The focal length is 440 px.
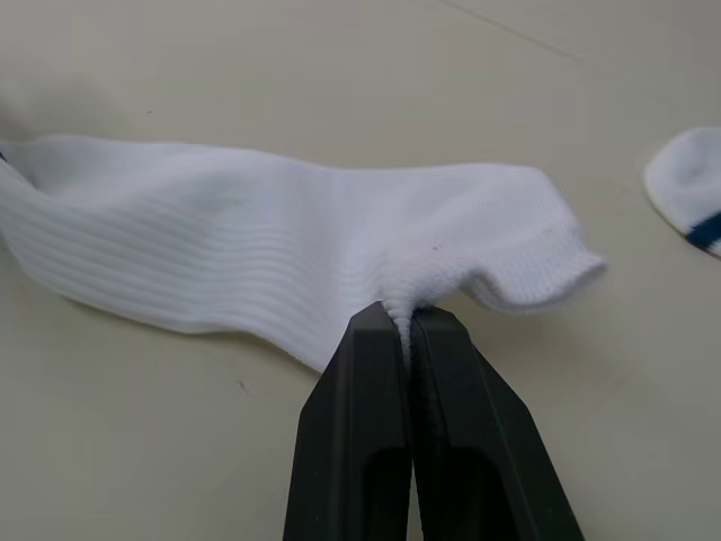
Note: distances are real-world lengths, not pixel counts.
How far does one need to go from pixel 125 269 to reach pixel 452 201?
91mm

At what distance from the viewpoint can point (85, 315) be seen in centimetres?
12.5

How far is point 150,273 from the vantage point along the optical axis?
0.381ft

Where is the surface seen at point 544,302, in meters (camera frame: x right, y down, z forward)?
(0.037, 0.007, 0.091)

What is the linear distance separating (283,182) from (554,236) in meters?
0.077

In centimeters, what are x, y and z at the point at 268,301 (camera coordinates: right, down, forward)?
(-2.3, 0.8, 10.9)

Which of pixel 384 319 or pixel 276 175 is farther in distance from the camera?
pixel 276 175

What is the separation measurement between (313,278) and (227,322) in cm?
2.4

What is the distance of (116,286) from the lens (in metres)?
0.115

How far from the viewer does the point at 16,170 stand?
0.136 metres

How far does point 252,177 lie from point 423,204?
51mm

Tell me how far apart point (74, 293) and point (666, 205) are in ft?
0.703

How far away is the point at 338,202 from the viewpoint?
0.137 meters

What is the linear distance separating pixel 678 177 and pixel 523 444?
18.3cm

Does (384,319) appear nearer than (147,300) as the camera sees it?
Yes

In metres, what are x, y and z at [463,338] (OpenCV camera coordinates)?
(0.017, 0.012, 0.073)

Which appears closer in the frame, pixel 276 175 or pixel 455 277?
pixel 455 277

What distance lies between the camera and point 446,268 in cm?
9.1

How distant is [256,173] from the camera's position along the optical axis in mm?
132

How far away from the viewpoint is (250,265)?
11.6 cm

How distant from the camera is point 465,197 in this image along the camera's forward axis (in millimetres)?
125
